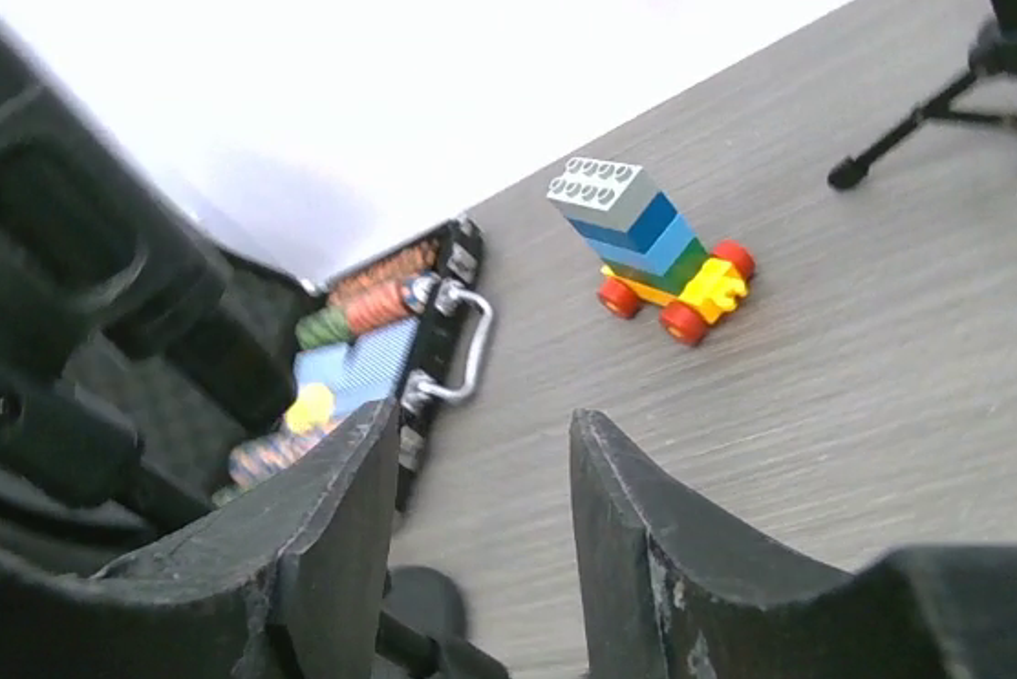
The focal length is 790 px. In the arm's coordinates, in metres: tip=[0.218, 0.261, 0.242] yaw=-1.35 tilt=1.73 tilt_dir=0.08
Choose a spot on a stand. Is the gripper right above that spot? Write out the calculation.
Stand: at (1016, 50)
Going straight down, the gripper lands: below the picture
Gap right in the picture ≈ 0.171 m
Gap up in the picture ≈ 0.247 m
Picture right, in the arm's axes = (cos(yaw), sin(yaw)) = (cos(-1.35), sin(-1.35)) = (0.219, -0.976)
Picture up, in the arm's axes = (-sin(yaw), cos(yaw)) = (0.976, 0.219)
Move = gap right × picture right + gap up × picture up = 0.171 × (0.219, -0.976) + 0.247 × (0.976, 0.219) = (0.279, -0.113) m
Target = tip + move = (0.218, 0.261) + (0.279, -0.113) = (0.497, 0.148) m
Length of the move = √(0.279² + (-0.113)²) = 0.301 m
Lined up (within 0.02 m)? 0.301 ≥ 0.02, so no
